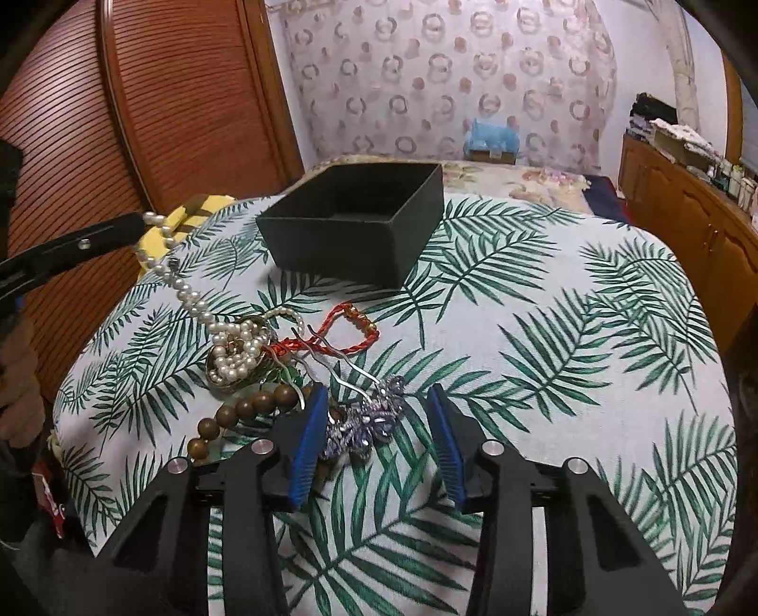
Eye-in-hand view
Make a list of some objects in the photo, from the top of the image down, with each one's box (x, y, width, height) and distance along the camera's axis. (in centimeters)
1. blue plastic bag: [463, 119, 57, 39], 155.8 cm
2. black open box: [257, 162, 187, 126], 17.9 cm
3. yellow cloth: [138, 195, 97, 82], 64.3 cm
4. red braided bracelet: [271, 302, 108, 54], 18.9 cm
5. brown wooden bead bracelet: [187, 383, 125, 80], 14.3 cm

